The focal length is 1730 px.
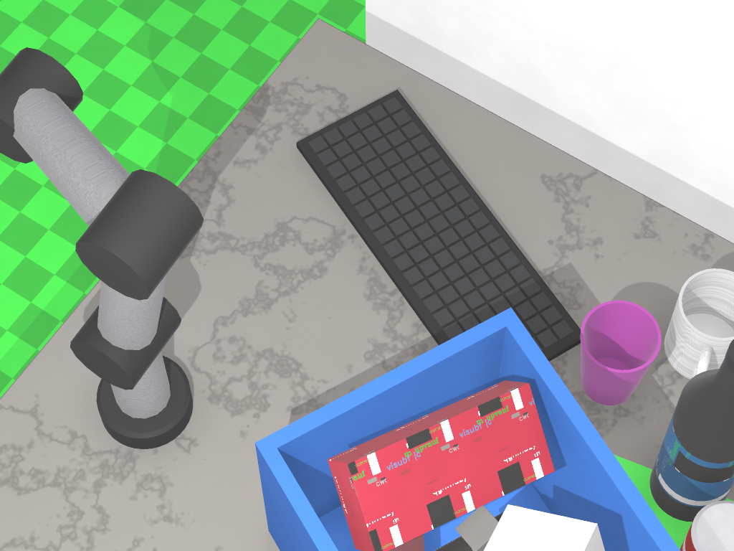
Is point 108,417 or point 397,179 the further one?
point 397,179

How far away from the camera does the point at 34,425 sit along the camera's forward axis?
1733 millimetres

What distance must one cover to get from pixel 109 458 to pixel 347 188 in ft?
1.255

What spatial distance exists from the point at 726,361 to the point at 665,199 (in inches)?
25.01

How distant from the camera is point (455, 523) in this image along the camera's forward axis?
5.510 ft

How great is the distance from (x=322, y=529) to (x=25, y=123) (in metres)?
0.435

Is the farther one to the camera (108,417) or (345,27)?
(345,27)

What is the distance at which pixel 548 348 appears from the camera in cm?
175.6

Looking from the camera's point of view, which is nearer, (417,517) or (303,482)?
(417,517)

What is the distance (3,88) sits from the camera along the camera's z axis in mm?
1533

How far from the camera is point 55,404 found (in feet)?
5.722

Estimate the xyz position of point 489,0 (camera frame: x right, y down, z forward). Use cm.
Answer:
(13.8, -31.0, 195.2)

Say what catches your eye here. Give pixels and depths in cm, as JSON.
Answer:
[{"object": "mug", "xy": [706, 315], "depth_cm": 178.5}, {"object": "cup", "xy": [616, 348], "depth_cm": 174.6}]

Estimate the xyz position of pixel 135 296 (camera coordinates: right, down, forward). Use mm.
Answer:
(-185, 17, 1383)

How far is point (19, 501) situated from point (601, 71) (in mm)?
787

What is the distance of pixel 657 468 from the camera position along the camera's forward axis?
1.654 meters

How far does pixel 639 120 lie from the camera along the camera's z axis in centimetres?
196.3

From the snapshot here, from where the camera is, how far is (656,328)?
1668 mm
